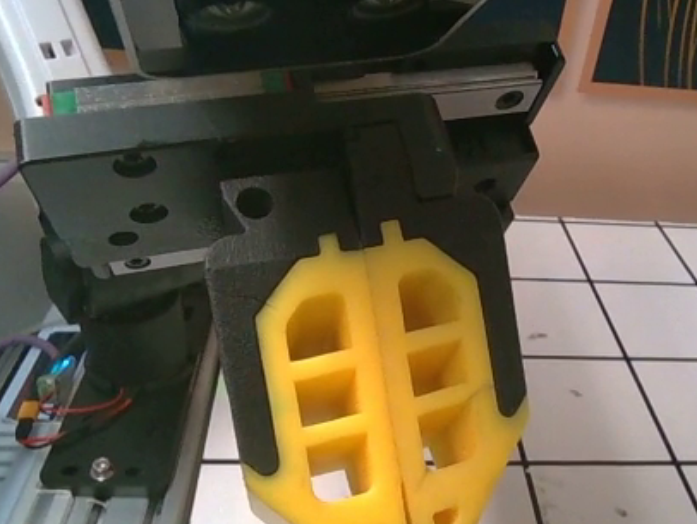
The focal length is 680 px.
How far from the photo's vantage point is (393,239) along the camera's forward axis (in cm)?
11.9

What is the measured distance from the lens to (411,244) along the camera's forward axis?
11.9 cm

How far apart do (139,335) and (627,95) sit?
52.6 centimetres

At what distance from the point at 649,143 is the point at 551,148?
10.3 cm

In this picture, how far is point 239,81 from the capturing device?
128 millimetres

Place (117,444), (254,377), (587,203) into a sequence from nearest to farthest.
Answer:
1. (254,377)
2. (117,444)
3. (587,203)

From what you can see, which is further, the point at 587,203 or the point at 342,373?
the point at 587,203

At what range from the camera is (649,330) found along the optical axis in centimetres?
52.3

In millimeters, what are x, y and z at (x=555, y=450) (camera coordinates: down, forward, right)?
(121, 417, 132)

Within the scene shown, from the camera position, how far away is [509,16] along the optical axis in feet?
2.085

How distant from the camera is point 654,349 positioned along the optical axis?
1.649 ft

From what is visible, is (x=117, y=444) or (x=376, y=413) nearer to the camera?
(x=376, y=413)

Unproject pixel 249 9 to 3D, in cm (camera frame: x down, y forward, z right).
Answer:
(-3.4, 9.5, -1.3)

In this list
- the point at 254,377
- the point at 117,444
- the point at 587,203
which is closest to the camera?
the point at 254,377

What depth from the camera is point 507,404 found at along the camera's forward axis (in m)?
0.118

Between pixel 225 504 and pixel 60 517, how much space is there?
0.288 ft

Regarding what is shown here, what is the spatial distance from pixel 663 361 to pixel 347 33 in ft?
1.515

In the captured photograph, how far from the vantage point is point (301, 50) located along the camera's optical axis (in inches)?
4.63

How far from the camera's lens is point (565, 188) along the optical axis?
2.365ft

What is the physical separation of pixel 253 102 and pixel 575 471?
0.360m

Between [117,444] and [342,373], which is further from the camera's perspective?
[117,444]

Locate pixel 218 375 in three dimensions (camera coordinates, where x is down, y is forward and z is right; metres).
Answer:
(0.079, 0.469, -0.089)

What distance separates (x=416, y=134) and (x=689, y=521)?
0.359 metres
